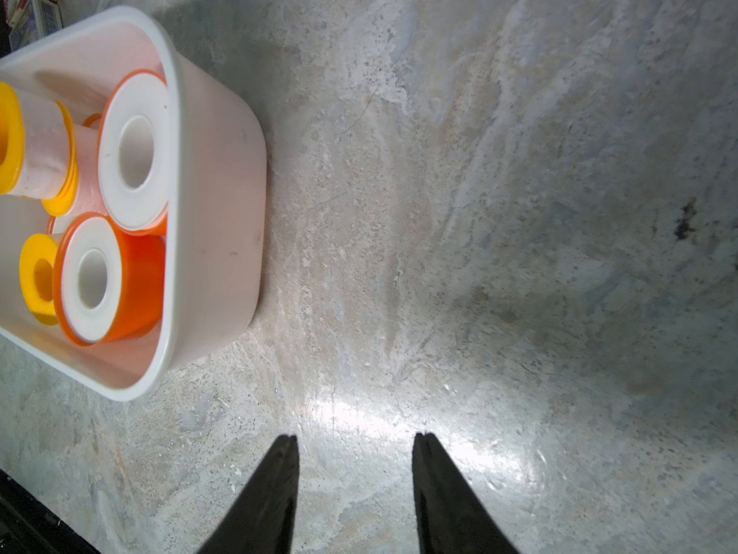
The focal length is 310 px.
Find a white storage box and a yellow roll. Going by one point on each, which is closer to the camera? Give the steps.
White storage box: pixel (73, 66), depth ≈ 17.2 cm
Yellow roll: pixel (39, 249), depth ≈ 21.3 cm
Compare the depths: 17.2 < 21.3
Answer: white storage box
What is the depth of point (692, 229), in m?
0.10
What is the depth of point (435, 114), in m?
0.13
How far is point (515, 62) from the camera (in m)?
0.12
